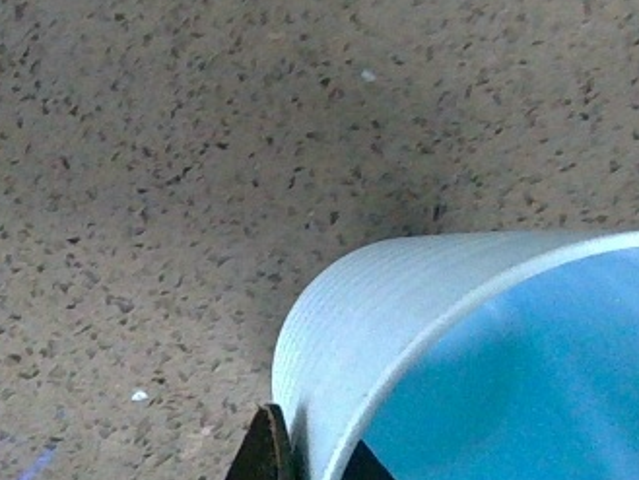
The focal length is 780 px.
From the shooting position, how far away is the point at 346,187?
0.19 meters

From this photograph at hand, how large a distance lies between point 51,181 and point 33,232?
0.041 feet

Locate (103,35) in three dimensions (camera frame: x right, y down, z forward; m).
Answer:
(-0.050, -0.048, 0.179)

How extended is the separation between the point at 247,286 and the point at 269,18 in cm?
6.4

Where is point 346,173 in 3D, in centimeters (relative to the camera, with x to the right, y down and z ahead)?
(0.6, -1.6, 19.1)

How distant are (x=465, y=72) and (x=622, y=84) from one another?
0.04 metres

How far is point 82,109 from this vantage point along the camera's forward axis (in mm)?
177

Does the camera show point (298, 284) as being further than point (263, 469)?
Yes

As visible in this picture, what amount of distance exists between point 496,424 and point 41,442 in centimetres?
10.4

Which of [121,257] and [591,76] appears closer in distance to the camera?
[121,257]

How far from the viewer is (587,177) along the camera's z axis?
0.20m

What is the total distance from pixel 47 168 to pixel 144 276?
0.03 m

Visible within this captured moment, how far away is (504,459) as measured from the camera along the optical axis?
168mm

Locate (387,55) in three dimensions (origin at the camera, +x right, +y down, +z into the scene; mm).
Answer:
(16, -44, 193)

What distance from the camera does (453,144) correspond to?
19.6 cm

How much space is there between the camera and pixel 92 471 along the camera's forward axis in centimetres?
17.7

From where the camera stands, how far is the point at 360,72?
19.2 centimetres

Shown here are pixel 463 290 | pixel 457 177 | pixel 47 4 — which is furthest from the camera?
pixel 457 177

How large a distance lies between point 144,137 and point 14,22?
0.04 m

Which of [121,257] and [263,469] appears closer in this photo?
[263,469]

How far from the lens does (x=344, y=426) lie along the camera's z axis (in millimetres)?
77

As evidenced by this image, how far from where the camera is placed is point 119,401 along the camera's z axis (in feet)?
0.59

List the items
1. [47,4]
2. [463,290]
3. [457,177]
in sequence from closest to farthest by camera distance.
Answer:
[463,290]
[47,4]
[457,177]
